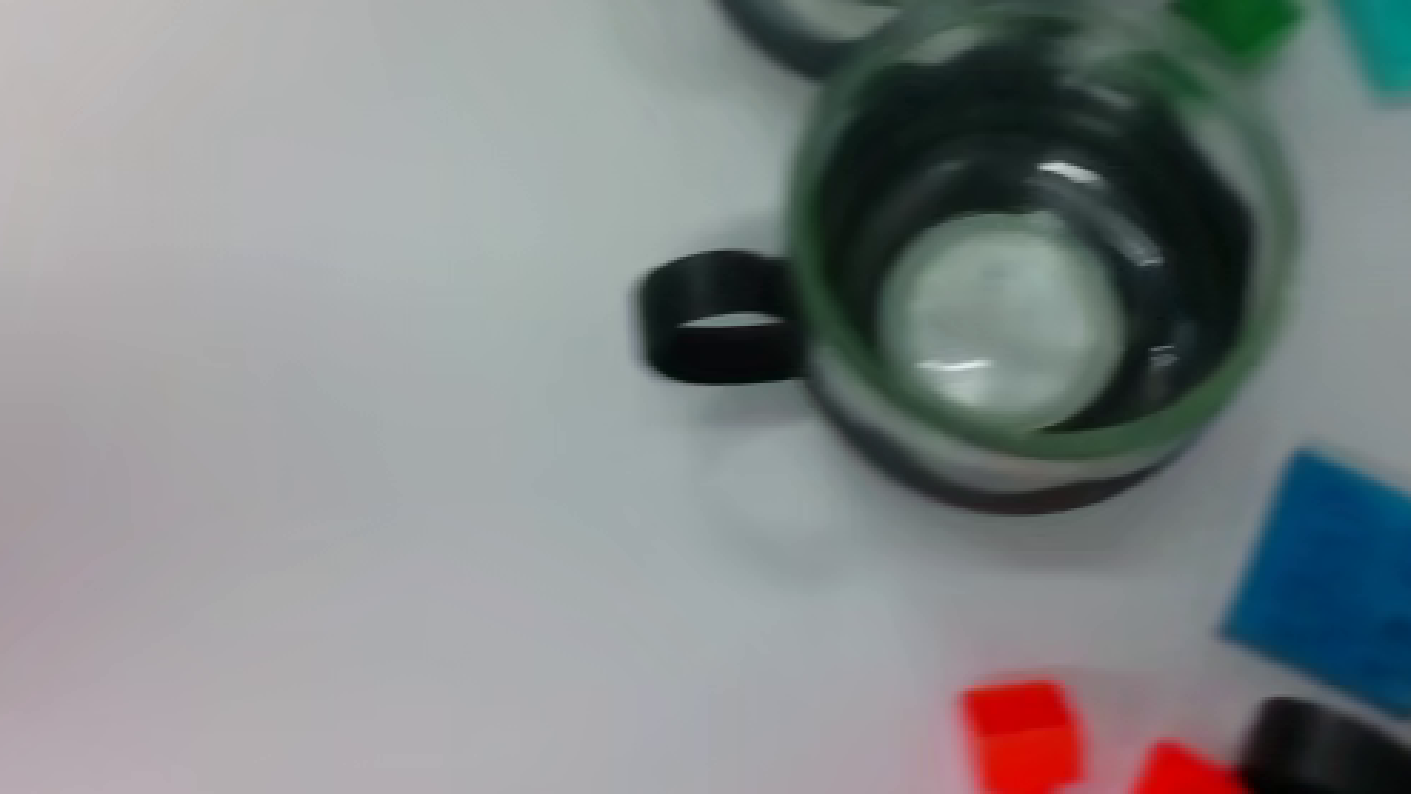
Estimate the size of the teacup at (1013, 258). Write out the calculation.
True size ≈ 8.1 cm
Edges: (849, 436), (1210, 46)
Size in pixels = √((1210 − 849)² + (436 − 46)²) = 531 px
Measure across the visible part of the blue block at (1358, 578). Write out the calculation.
True size ≈ 3.4 cm
Edges: (1317, 682), (1395, 489)
Size in pixels = √((1395 − 1317)² + (682 − 489)²) = 208 px
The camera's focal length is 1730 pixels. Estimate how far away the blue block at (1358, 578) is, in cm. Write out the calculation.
Depth = focal length × true size ÷ size in pixels = 1730 × 3.4 ÷ 208 = 28.3 cm
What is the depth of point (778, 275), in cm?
26.2
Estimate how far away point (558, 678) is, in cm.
27.0
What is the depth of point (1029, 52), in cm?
27.3
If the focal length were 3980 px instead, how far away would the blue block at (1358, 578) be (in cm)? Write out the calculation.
Depth = focal length × true size ÷ size in pixels = 3980 × 3.4 ÷ 208 = 65.1 cm
